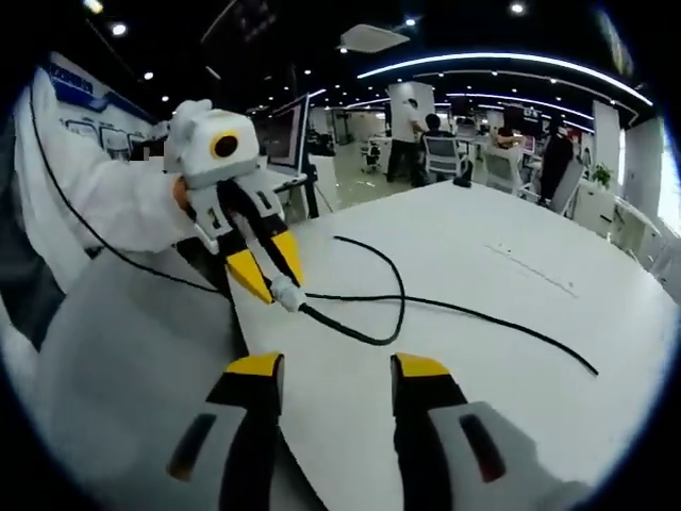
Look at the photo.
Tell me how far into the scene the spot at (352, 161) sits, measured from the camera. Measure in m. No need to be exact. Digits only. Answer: 5.16
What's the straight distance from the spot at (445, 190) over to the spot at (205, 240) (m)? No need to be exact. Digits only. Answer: 0.97
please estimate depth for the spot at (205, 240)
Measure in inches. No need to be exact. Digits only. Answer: 7
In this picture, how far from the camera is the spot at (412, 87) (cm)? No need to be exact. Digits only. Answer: 426
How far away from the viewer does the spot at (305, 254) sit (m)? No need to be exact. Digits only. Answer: 0.53
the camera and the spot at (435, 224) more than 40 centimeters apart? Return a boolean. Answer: true
